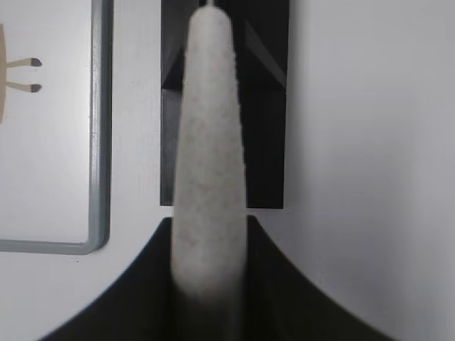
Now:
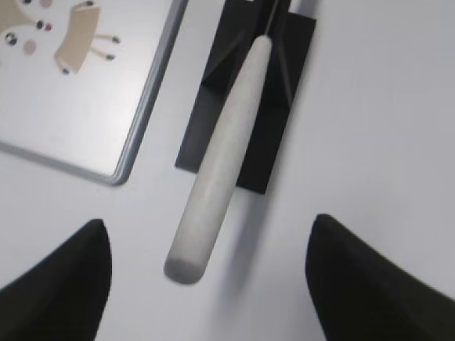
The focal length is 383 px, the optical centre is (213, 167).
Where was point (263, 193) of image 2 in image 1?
[282, 208]
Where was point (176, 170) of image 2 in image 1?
[163, 207]
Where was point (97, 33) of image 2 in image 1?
[9, 60]
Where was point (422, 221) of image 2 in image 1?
out of view
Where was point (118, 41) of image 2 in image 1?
[39, 64]
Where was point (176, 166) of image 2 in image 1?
[162, 204]
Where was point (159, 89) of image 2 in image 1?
[111, 110]
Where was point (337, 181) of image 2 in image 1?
[375, 167]
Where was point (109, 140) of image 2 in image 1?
[68, 195]
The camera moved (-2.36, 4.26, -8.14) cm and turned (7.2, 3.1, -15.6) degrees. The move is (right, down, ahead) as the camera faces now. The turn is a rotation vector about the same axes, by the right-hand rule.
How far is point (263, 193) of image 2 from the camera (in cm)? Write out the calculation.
Same point in image 1: (282, 208)
Lens distortion: small
Corrected for the turn = (282, 208) rotated by (-7.2, -3.1, 15.6) degrees = (242, 271)
Disparity in y = 271 - 193 = 78 px
Pixels from centre = 271 - 167 = 104 px
Depth = (focal length × move down - pixels from centre × move ahead) / disparity = (383 × 4.26 - 104 × (-8.14)) / 78 = (1631.58 - (-846.56)) / 78 = 2478.14 / 78 = 31.8 cm
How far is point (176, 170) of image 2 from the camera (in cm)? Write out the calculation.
Same point in image 1: (163, 207)
Lens distortion: small
Corrected for the turn = (163, 207) rotated by (-7.2, -3.1, 15.6) degrees = (125, 238)
Disparity in y = 238 - 170 = 68 px
Pixels from centre = 238 - 167 = 71 px
Depth = (focal length × move down - pixels from centre × move ahead) / disparity = (383 × 4.26 - 71 × (-8.14)) / 68 = (1631.58 - (-577.94)) / 68 = 2209.52 / 68 = 32.5 cm
